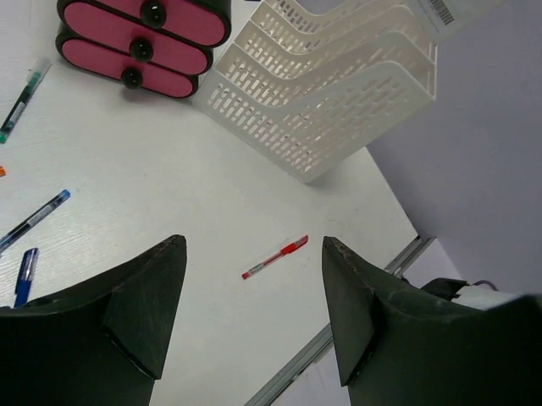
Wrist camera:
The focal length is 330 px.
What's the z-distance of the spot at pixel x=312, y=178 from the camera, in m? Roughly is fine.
0.62 m, roughly.
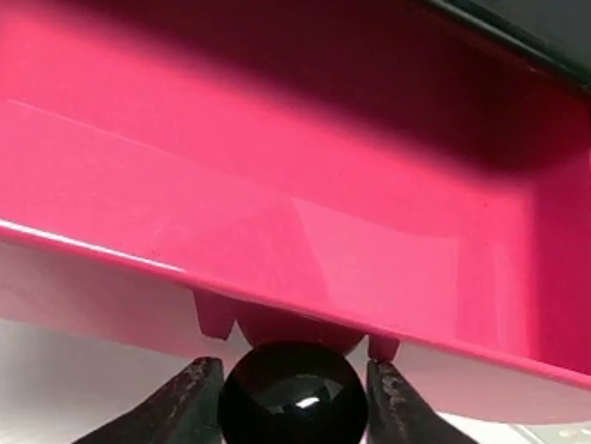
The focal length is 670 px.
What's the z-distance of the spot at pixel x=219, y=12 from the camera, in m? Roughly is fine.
0.19 m, roughly.
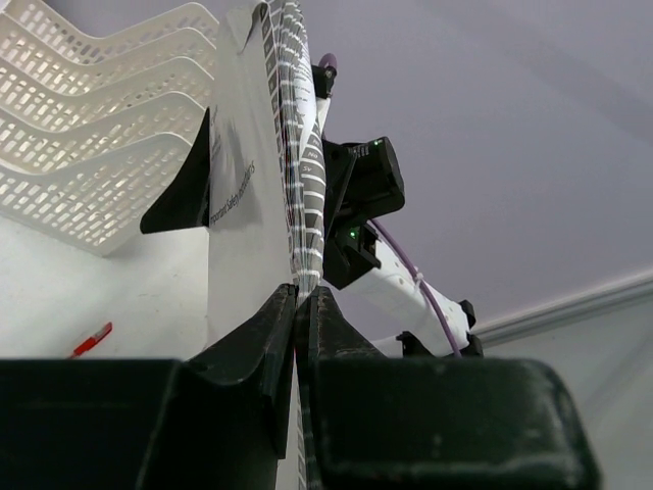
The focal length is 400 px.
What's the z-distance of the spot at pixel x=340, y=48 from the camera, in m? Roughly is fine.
0.68 m, roughly.
